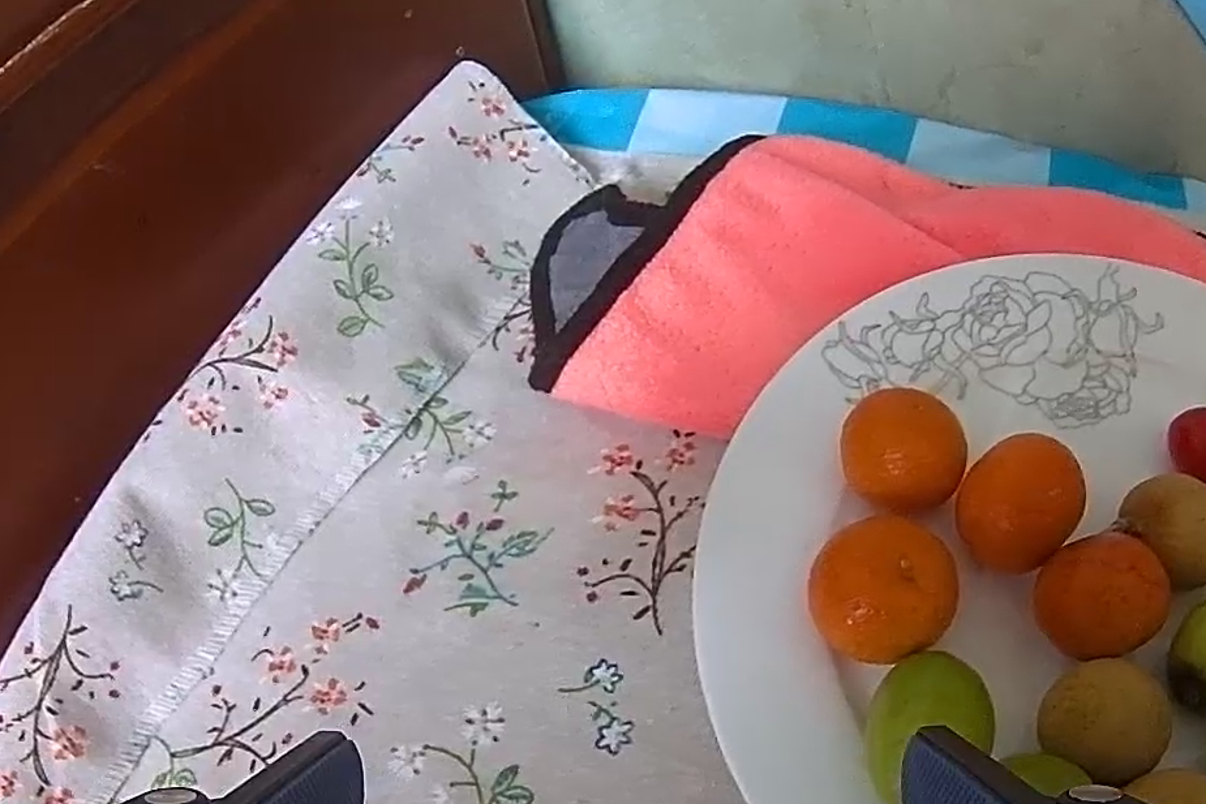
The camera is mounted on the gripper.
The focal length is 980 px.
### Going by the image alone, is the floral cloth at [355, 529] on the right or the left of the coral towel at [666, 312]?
left

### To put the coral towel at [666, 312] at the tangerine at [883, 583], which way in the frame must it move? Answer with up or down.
down

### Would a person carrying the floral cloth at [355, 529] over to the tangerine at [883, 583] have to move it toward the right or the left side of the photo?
right

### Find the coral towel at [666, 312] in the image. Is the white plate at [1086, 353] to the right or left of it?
right

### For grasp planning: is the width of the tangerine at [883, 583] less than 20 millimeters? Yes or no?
no

